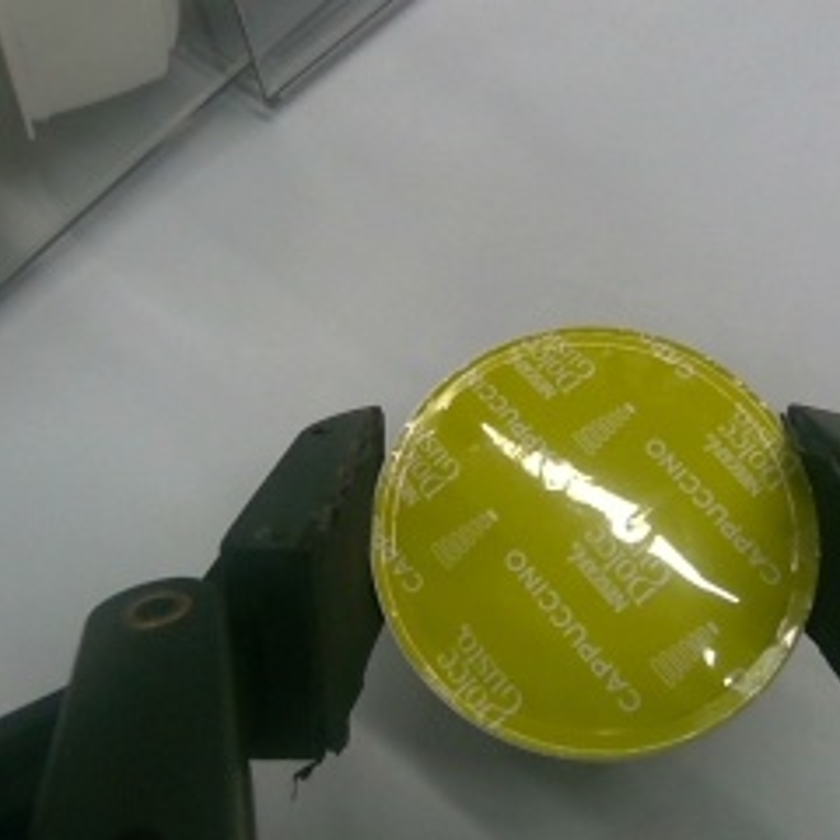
The yellow-green foil lid @ x=596, y=516 measures 5.1 centimeters across.
